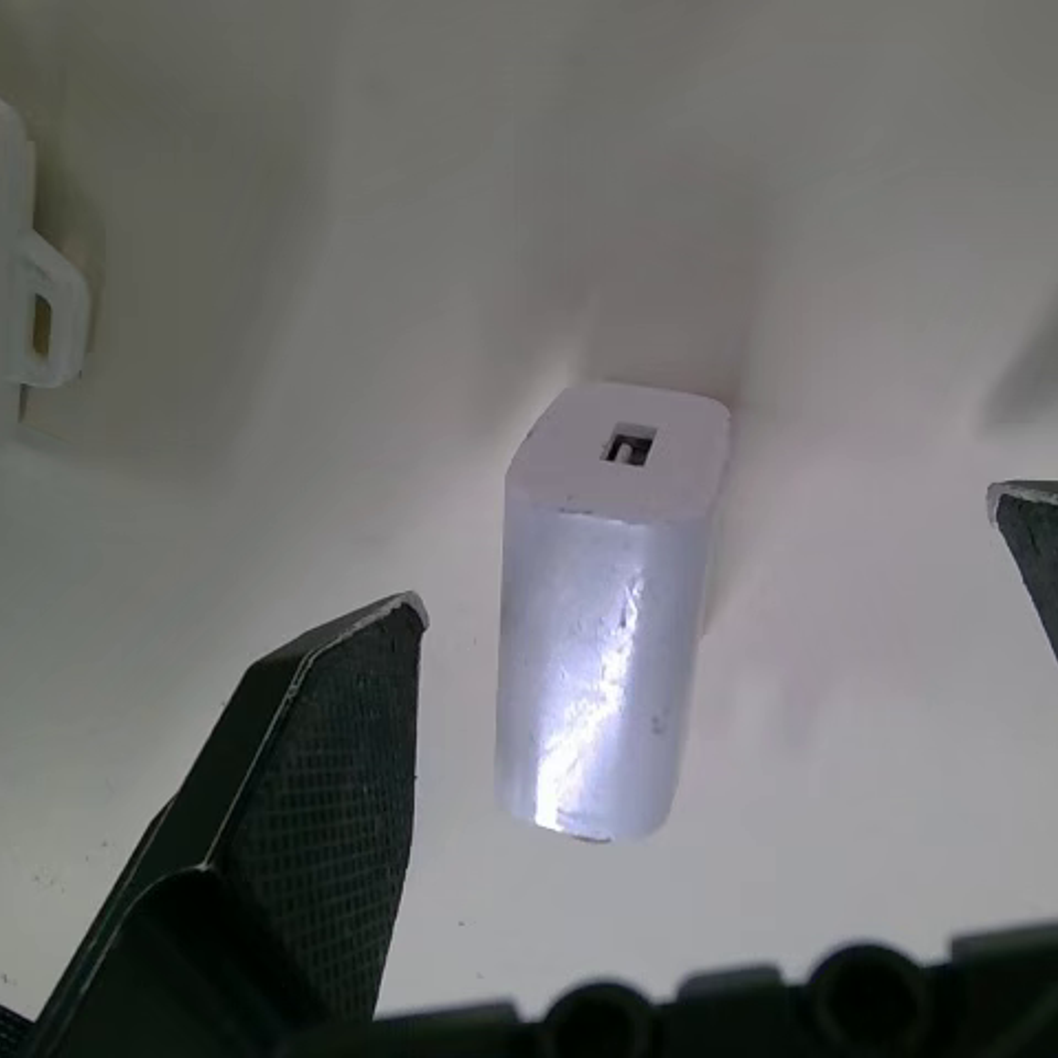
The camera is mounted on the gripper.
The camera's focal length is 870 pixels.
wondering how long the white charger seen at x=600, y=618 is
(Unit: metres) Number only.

0.06

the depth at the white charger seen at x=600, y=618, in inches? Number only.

4

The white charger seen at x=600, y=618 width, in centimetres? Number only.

2

